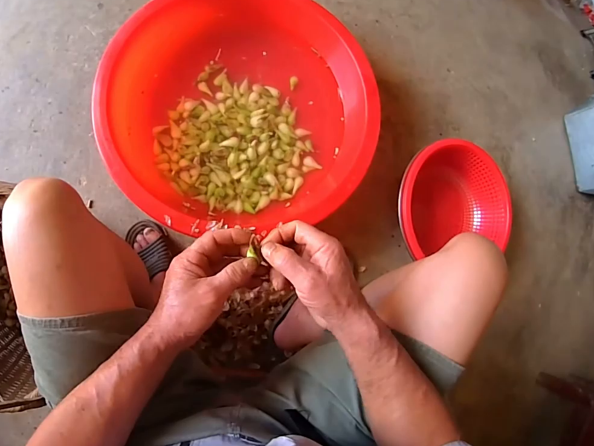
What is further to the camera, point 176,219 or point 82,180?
point 82,180

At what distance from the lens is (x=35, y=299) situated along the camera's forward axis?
30.2cm

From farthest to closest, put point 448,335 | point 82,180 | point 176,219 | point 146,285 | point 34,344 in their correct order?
point 82,180 > point 176,219 > point 146,285 > point 448,335 > point 34,344

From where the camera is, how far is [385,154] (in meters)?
0.919

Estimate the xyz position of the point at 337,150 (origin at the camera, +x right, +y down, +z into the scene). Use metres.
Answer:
(0.093, -0.160, 0.817)

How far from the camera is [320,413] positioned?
1.356 ft

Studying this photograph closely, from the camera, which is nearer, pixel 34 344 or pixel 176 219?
pixel 34 344

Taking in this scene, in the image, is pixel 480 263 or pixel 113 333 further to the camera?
pixel 480 263

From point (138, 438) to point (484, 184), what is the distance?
942 millimetres

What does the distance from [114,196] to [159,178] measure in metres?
0.120

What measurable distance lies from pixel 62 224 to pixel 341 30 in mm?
683

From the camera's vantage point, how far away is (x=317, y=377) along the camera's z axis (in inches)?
18.03

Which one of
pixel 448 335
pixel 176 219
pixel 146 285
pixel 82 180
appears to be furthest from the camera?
pixel 82 180

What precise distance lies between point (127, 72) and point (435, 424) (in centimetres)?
80.5

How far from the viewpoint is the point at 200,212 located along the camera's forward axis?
2.432 feet

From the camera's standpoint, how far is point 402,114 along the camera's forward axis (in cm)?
93.5

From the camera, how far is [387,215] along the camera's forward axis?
909 mm

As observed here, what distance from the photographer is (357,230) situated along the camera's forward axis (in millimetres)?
890

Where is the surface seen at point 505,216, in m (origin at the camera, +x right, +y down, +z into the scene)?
(0.554, -0.014, 0.867)

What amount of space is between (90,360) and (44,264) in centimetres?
11.2

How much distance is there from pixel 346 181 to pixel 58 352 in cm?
58.3

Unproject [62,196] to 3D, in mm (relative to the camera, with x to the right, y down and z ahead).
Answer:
(-248, -28, 339)

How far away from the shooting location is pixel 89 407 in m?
0.287
